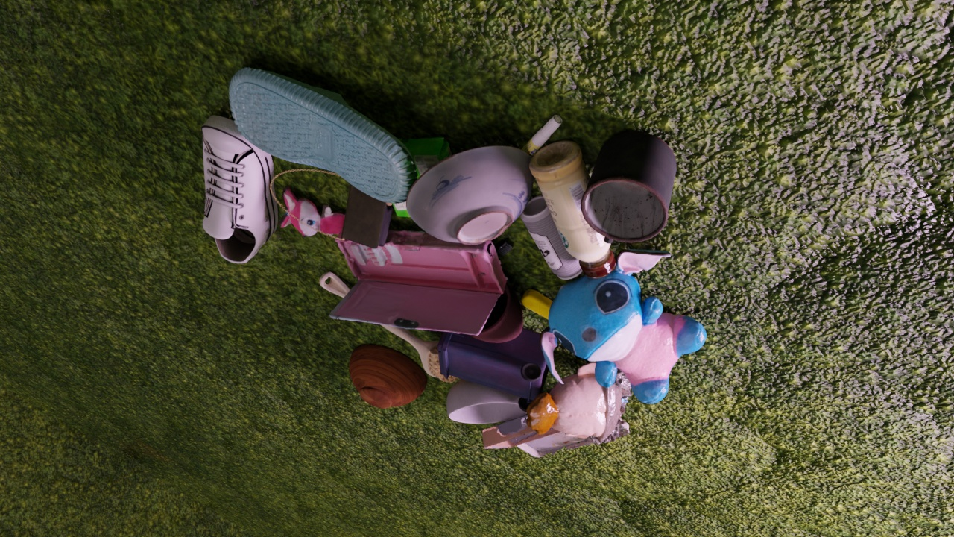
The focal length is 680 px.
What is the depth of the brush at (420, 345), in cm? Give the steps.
Edge pixels: (327, 272), (457, 379)
Actual size across the view ≈ 26.6 cm
Size in the image = sqrt((457 - 327)^2 + (379 - 272)^2) = 168 px
Depth = focal length * actual size / size in the image = 680 * 26.6 / 168 = 107.7 cm
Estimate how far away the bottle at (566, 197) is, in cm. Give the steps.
Edge pixels: (550, 143), (592, 277)
Actual size across the view ≈ 15.5 cm
Size in the image = sqrt((592 - 550)^2 + (277 - 143)^2) = 140 px
Depth = focal length * actual size / size in the image = 680 * 15.5 / 140 = 75.3 cm
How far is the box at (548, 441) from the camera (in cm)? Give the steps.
Edge pixels: (482, 431), (629, 432)
Actual size across the view ≈ 24.8 cm
Size in the image = sqrt((629 - 482)^2 + (432 - 431)^2) = 147 px
Depth = focal length * actual size / size in the image = 680 * 24.8 / 147 = 114.7 cm
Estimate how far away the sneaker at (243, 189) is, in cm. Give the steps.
Edge pixels: (231, 120), (232, 263)
Actual size across the view ≈ 19.4 cm
Size in the image = sqrt((232 - 231)^2 + (263 - 120)^2) = 143 px
Depth = focal length * actual size / size in the image = 680 * 19.4 / 143 = 92.3 cm
